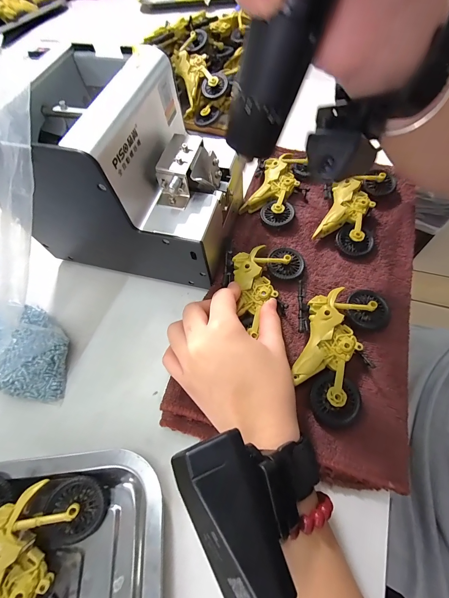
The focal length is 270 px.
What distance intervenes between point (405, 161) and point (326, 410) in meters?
0.23

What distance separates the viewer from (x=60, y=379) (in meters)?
0.24

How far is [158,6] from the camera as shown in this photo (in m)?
0.59

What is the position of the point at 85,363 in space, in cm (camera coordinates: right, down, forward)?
(-12.7, 5.9, 25.4)

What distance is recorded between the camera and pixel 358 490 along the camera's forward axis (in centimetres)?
18.9

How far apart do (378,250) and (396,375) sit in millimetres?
128

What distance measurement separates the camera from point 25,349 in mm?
243

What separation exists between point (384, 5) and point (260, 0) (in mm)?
55

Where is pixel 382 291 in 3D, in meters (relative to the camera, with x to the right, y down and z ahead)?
(0.152, -0.007, 0.253)

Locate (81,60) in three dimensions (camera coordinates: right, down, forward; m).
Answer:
(-0.116, -0.195, 0.227)

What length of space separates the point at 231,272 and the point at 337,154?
0.13 metres

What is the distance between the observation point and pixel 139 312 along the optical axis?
271mm

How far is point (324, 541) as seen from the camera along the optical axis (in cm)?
14.3

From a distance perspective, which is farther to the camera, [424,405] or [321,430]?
[424,405]

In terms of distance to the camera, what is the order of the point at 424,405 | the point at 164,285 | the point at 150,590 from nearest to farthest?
the point at 150,590, the point at 164,285, the point at 424,405

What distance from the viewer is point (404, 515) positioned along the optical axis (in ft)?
0.94

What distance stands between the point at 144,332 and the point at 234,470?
165mm

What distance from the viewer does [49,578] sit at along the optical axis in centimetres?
17.4

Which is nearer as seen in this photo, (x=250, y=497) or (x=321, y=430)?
(x=250, y=497)

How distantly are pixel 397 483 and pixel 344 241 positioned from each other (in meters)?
0.21

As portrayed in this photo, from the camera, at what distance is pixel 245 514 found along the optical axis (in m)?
0.12

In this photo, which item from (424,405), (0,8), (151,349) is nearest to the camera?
(151,349)

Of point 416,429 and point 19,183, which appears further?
point 416,429
